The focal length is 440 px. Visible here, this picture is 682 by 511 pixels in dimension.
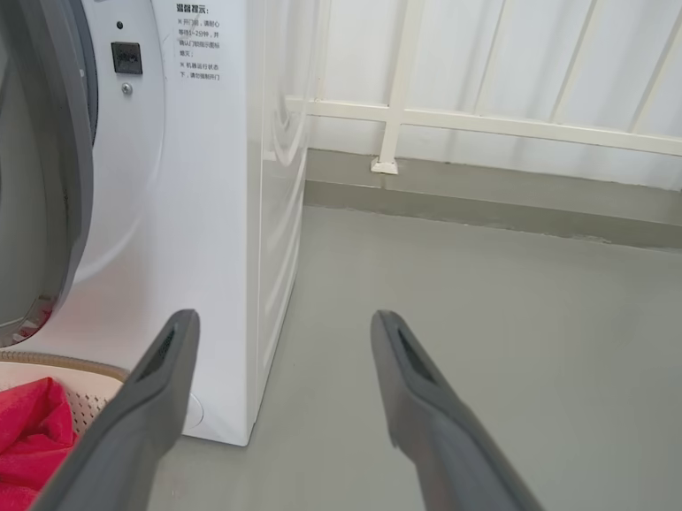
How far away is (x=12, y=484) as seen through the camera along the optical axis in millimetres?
366

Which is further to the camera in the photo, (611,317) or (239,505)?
(611,317)

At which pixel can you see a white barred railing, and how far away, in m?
[501,129], 1.246 m

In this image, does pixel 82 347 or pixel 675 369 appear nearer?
pixel 82 347

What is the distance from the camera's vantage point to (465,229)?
48.04 inches

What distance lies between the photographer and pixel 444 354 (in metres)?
0.784

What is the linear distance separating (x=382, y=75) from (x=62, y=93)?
3.701 feet

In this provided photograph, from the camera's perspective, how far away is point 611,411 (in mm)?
723

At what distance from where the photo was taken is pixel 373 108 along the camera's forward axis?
1.227m

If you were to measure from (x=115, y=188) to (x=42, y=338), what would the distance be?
229 mm

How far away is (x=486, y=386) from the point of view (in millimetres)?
730

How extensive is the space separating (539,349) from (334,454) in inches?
17.72

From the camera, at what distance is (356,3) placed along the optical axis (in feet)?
3.835

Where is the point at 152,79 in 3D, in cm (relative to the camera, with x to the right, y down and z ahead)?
(-14.6, -13.7, 32.7)

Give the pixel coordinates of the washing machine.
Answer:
[210, 198]

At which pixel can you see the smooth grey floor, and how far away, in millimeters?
[501,331], 859 millimeters

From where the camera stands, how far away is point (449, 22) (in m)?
1.206

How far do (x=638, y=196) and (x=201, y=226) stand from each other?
1345 millimetres

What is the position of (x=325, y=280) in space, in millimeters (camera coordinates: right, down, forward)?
(-38, 55, 926)

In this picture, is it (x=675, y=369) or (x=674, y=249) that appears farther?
(x=674, y=249)
